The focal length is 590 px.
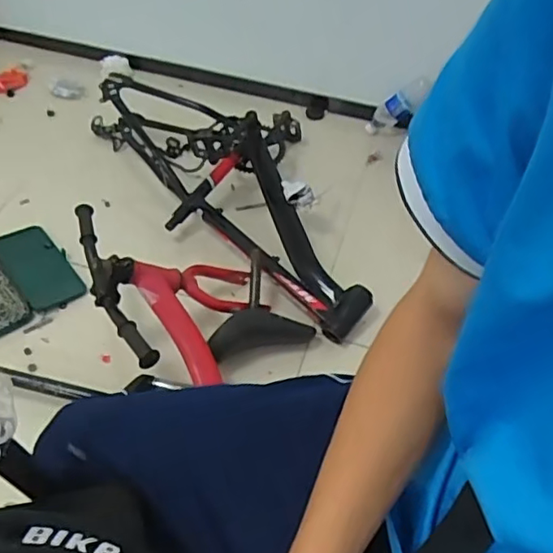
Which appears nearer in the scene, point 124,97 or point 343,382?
point 343,382

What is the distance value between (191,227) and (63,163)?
1.470 ft

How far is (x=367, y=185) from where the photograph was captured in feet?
5.185

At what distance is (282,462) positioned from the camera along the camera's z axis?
0.563 m

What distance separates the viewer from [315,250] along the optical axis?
1354 millimetres

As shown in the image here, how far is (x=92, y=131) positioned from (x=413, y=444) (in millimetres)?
1417

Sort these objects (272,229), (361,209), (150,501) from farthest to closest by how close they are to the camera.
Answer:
(361,209) > (272,229) > (150,501)

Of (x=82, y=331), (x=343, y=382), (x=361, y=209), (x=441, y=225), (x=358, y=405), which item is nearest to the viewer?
(x=441, y=225)

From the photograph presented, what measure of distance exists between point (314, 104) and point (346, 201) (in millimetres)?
420

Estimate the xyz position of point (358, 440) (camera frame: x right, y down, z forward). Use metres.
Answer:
(0.057, 0.115, 0.419)

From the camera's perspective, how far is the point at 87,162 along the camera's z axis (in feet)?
5.179

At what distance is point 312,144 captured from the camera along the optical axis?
1.642 meters

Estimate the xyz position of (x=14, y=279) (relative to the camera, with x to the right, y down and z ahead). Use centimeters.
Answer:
(-55.8, 0.7, 124.5)

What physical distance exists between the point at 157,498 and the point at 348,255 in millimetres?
937

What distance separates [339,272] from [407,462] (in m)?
0.946

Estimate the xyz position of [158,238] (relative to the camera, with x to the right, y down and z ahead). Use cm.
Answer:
(-27.7, -9.0, 138.1)

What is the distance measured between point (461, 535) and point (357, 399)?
0.106 meters

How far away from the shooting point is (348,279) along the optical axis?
1.341 metres

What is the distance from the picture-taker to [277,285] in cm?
123.9

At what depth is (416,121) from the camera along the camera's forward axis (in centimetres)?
36.4

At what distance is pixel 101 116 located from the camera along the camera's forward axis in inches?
60.36

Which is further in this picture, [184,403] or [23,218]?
[23,218]

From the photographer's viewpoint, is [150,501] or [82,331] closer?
[150,501]
